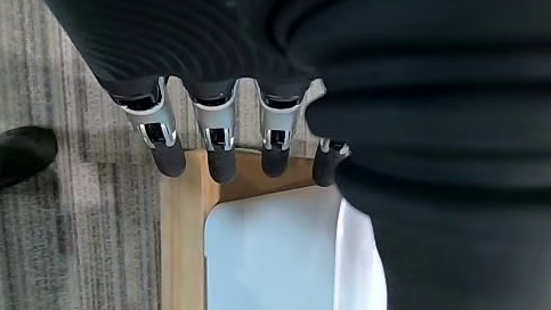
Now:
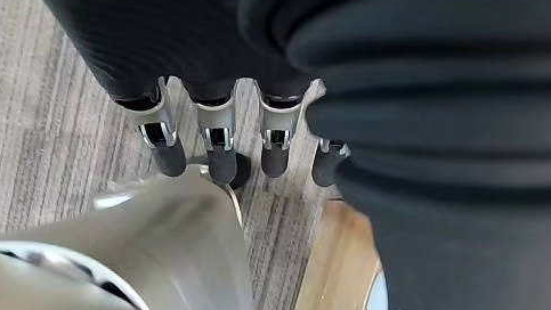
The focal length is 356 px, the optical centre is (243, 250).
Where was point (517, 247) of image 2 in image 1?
on the gripper
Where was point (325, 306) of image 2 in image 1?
[177, 263]
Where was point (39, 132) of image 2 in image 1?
out of view
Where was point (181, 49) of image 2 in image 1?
on the gripper
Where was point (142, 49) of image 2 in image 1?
on the gripper
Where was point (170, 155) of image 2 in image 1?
on the gripper
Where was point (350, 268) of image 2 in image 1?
[186, 219]
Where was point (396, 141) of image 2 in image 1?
on the gripper
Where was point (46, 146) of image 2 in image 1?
out of view
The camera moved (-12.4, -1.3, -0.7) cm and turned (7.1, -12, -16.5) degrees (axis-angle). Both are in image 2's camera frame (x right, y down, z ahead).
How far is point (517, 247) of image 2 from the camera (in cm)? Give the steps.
In image 1: it moves with the camera, so can't triangulate
Estimated depth ≈ 5.0 cm
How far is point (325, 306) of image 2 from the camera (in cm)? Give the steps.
In image 1: (177, 263)
Lens distortion: small
With the camera's turn undone = (177, 263) rotated by (-7.1, 12, 16.5) degrees = (244, 298)
Disparity in x = 244 - 325 = -81 px
Pixels from centre = 244 - 243 = 1 px
Depth = (focal length × move right - pixels from centre × move ahead) / disparity = (356 × (-12.4) - 1 × (-0.7)) / (-81) = (-4414.4 - (-0.7)) / (-81) = -4413.7 / (-81) = 54.5 cm
